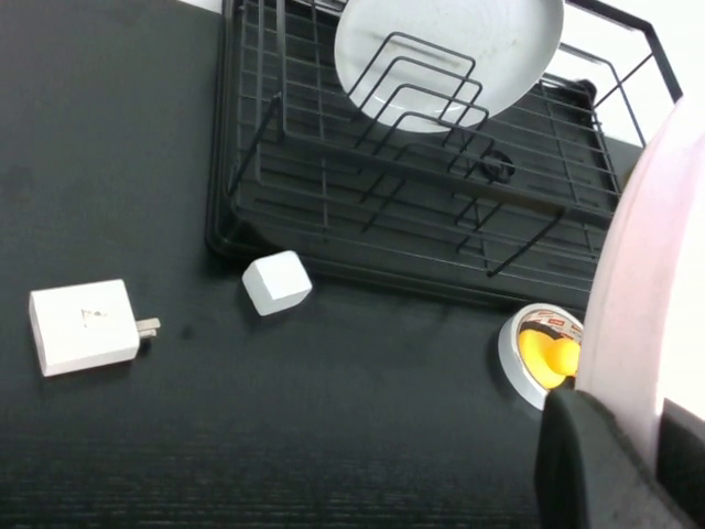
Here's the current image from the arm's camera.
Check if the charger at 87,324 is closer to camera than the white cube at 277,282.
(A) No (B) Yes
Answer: B
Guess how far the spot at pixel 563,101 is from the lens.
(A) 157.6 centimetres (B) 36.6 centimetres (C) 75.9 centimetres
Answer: C
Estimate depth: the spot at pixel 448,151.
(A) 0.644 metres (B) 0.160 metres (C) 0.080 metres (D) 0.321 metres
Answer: A
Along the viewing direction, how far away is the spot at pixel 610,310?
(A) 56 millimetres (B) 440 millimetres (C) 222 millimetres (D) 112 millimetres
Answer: D
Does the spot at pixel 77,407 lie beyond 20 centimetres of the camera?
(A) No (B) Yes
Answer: B
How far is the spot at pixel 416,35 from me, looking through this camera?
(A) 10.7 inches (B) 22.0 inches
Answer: B
